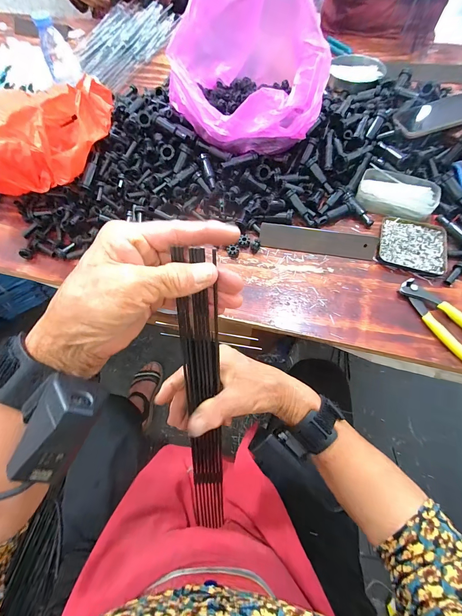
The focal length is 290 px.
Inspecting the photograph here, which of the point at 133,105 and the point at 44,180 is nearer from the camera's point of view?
the point at 44,180

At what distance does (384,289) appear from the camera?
0.419 m

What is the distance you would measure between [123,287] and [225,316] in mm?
245

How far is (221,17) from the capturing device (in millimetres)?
447

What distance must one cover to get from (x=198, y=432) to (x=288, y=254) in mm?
305

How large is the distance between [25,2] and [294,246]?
79.91 inches

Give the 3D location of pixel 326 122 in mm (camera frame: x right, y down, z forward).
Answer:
(171, -334, 517)

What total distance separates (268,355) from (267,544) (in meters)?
0.700

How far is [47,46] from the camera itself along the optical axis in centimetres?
53.7

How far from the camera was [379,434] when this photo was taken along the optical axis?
972 millimetres

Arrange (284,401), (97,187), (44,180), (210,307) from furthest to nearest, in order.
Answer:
1. (97,187)
2. (44,180)
3. (284,401)
4. (210,307)

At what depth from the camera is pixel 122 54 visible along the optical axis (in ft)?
2.401

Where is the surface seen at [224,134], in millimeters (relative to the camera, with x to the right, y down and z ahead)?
(-10, -271, 448)

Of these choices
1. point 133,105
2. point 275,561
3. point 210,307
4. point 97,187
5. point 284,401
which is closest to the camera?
point 210,307

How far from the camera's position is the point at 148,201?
1.566 ft

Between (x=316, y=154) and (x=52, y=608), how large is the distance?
78.9cm

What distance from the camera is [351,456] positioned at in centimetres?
28.0

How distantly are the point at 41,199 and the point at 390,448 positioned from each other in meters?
1.158

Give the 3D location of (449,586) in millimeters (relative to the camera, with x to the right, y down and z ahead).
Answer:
(169, 215, 222)

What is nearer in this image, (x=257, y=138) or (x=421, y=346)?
(x=421, y=346)

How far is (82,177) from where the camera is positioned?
0.473 metres

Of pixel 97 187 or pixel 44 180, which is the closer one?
pixel 44 180

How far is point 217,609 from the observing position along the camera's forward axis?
0.230 m
